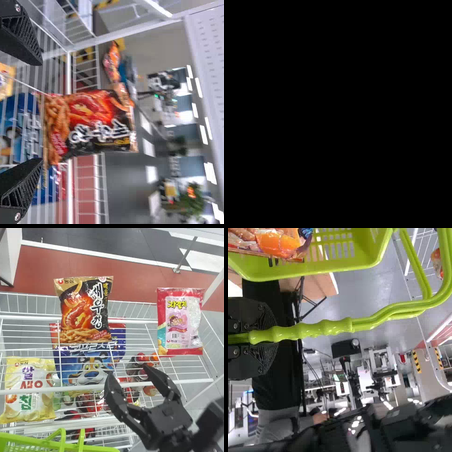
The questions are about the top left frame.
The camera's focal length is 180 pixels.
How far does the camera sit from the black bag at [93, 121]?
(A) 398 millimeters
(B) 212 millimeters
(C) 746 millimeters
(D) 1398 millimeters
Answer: (A) 398 millimeters
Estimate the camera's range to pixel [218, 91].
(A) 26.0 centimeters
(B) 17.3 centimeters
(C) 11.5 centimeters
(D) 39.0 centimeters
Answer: (D) 39.0 centimeters
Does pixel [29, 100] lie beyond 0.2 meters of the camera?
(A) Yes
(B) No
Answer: (A) Yes
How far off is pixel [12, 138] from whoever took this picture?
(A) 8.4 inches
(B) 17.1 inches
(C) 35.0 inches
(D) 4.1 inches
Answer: (B) 17.1 inches
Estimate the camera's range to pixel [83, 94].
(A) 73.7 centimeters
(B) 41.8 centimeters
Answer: (B) 41.8 centimeters
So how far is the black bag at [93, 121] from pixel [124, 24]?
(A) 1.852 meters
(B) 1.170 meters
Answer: (A) 1.852 meters
